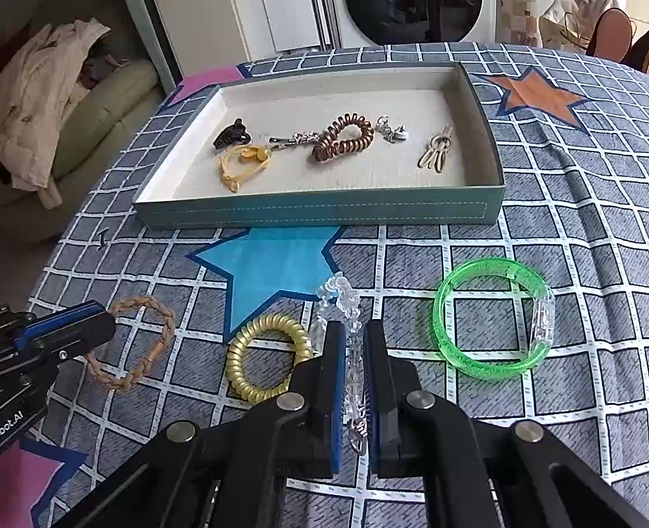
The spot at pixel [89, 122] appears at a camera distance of eighty centimetres.
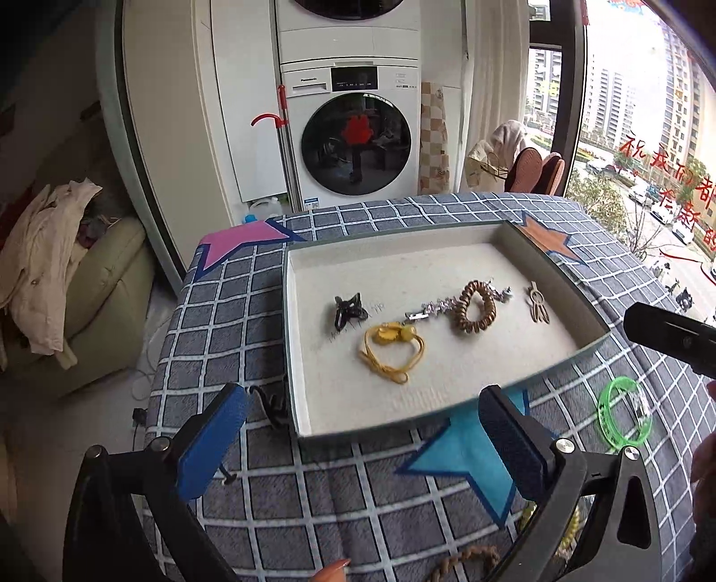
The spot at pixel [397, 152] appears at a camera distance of one hundred thirteen centimetres.
